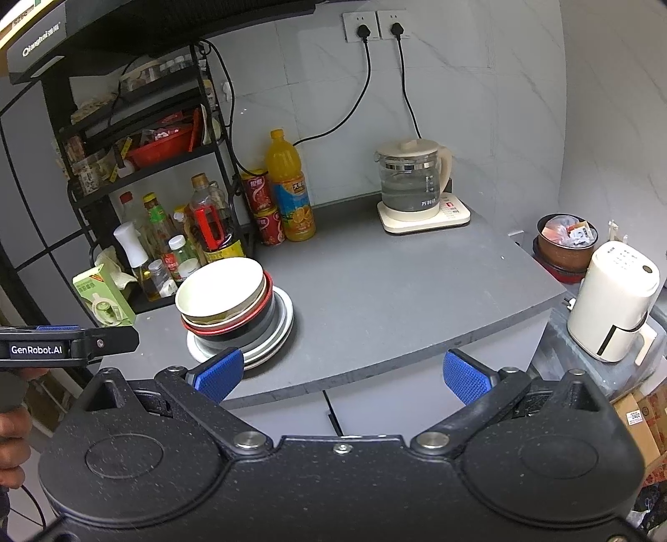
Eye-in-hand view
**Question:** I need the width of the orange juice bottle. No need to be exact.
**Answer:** 74 millimetres

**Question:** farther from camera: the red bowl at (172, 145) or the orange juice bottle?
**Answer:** the orange juice bottle

